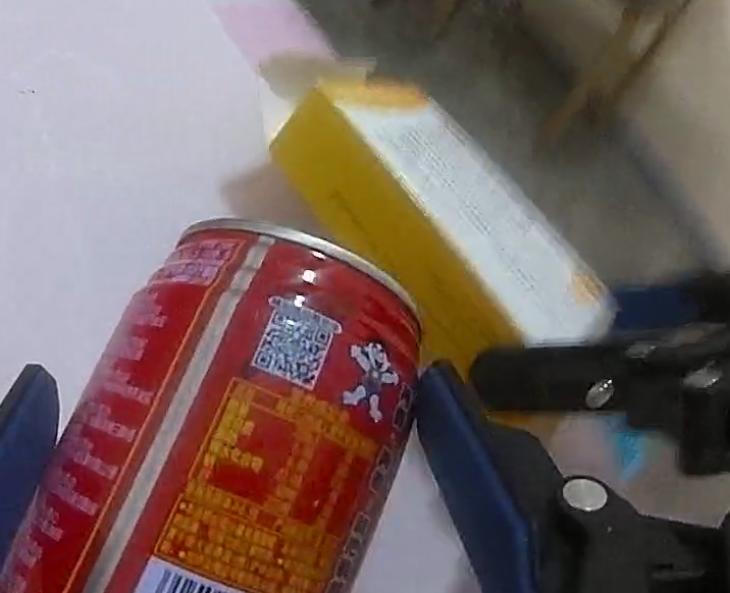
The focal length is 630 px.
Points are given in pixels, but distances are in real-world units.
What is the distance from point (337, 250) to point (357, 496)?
0.042m

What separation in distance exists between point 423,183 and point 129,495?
0.432 feet

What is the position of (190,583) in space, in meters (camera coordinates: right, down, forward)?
(-0.023, 0.042, 0.081)

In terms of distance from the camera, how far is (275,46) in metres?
0.301

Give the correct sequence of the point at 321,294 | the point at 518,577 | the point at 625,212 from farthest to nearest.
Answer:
the point at 625,212 > the point at 321,294 > the point at 518,577

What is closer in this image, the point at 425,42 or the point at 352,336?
the point at 352,336

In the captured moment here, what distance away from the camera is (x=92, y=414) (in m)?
0.095

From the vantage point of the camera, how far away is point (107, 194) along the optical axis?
212 millimetres

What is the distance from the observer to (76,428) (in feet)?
0.312

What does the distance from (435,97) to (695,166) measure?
0.697 m

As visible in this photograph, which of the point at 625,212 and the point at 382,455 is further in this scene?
the point at 625,212

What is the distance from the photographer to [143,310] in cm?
10.4

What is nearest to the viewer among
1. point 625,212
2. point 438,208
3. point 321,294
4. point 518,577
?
point 518,577

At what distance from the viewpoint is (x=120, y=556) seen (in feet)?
0.265

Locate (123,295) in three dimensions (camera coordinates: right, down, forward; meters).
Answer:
(-0.078, 0.001, 0.194)

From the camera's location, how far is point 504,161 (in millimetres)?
1200

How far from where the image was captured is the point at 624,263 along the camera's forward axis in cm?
119.6

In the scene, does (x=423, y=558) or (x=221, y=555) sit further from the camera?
(x=423, y=558)

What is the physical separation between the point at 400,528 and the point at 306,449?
0.111m

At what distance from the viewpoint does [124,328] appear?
10.5 cm

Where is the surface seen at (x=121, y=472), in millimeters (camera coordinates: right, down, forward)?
(-35, 27, 87)

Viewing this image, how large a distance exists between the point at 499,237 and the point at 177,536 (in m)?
0.138

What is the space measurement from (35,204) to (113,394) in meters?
0.135
